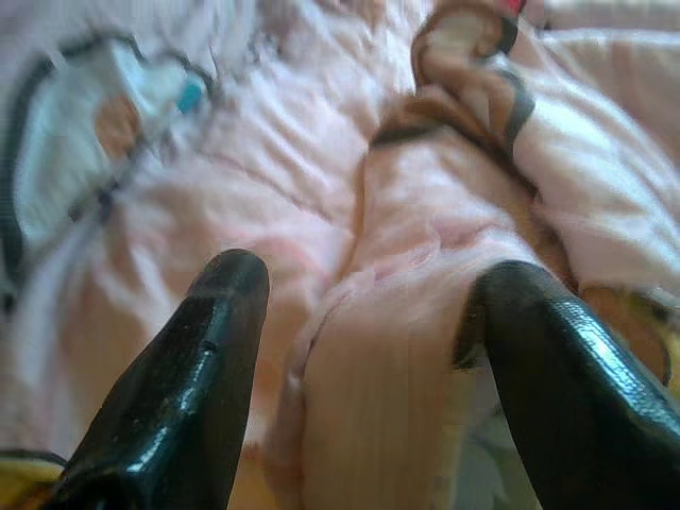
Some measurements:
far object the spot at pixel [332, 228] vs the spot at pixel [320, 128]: the spot at pixel [320, 128]
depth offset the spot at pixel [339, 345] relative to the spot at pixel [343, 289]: -0.042m
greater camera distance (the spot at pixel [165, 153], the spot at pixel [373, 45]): the spot at pixel [373, 45]
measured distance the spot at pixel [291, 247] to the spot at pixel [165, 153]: 0.100m
